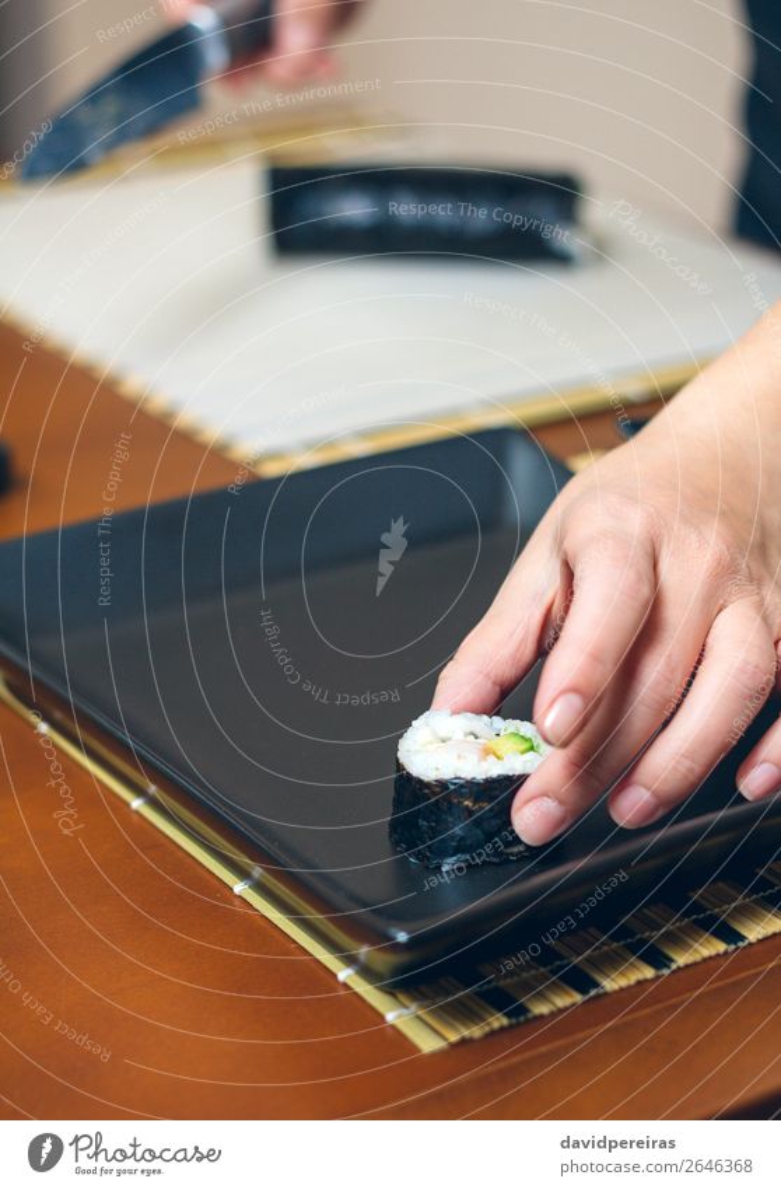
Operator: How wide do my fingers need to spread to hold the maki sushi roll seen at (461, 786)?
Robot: 0.042 meters
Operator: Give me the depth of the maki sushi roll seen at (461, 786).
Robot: 0.589 meters
